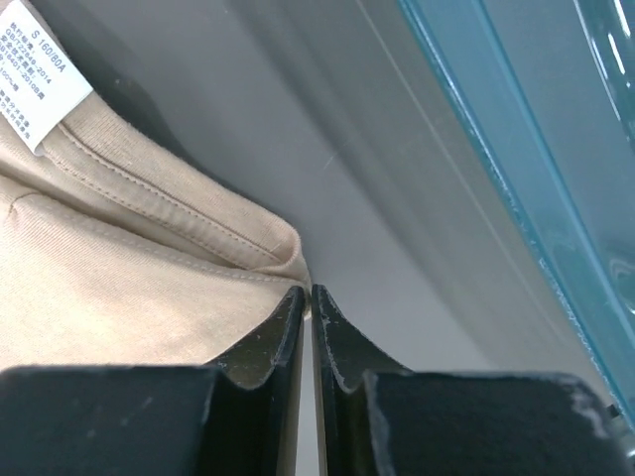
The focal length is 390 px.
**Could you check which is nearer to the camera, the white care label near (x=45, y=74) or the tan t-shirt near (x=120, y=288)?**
The white care label, it seems.

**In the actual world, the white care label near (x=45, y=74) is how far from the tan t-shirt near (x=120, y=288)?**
Just about 74 mm.

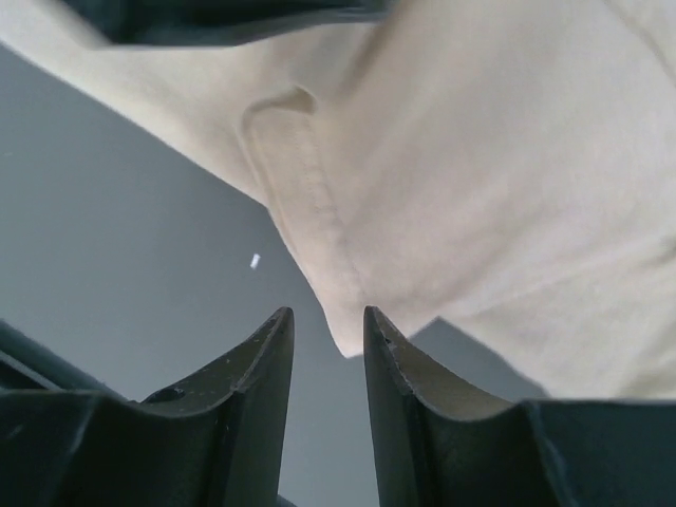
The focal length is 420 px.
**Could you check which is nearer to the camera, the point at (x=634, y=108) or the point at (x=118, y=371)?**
The point at (x=634, y=108), it seems.

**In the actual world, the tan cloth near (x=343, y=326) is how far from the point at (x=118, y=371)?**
Just about 135 mm.

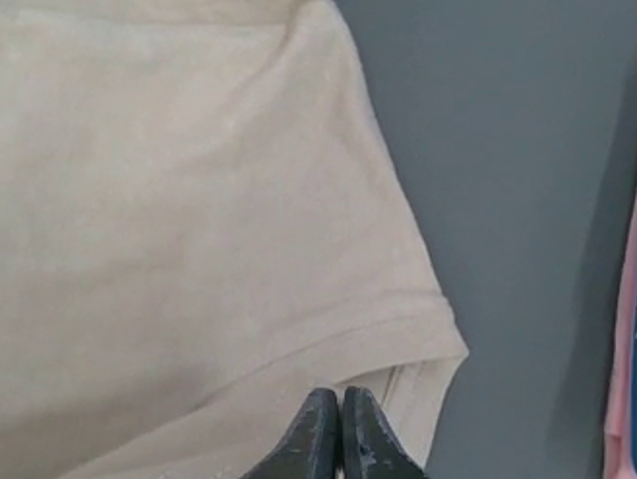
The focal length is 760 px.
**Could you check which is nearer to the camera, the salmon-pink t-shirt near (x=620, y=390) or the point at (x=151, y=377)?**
The point at (x=151, y=377), it seems.

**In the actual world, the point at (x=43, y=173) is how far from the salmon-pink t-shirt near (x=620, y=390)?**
Just about 232 mm.

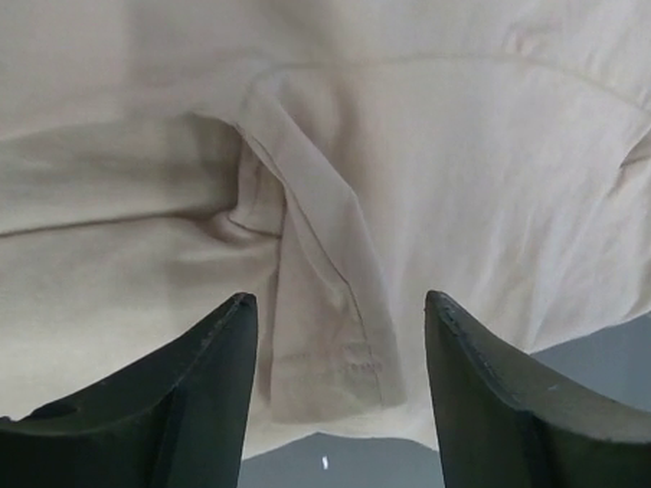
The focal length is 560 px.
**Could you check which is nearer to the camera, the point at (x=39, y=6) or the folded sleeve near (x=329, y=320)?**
The point at (x=39, y=6), it seems.

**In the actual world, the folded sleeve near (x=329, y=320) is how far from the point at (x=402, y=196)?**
Just about 58 mm.

